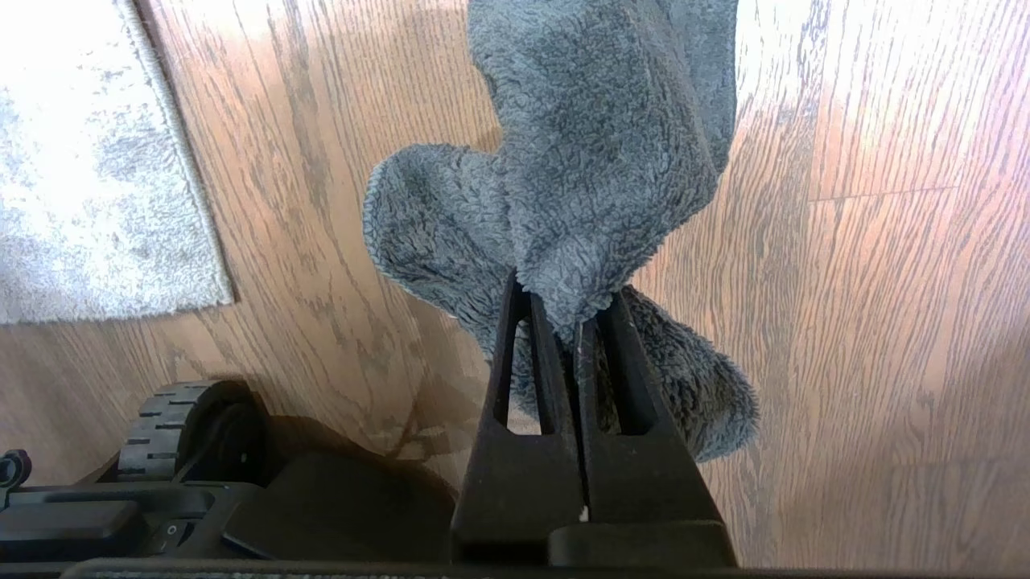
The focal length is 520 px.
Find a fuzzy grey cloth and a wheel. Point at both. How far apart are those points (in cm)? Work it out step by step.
Fuzzy grey cloth: pixel (109, 242), depth ~ 45.6 cm
Wheel: pixel (180, 411), depth ~ 44.4 cm
Gap across the image ~ 16.3 cm
Depth gap = 45.6 - 44.4 = 1.2 cm
Total distance = sqrt(gap across the image**2 + depth gap**2) = sqrt(16.3**2 + 1.2**2) = 16.3 cm
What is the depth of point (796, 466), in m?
0.562
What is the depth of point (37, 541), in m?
0.328
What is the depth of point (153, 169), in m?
0.436
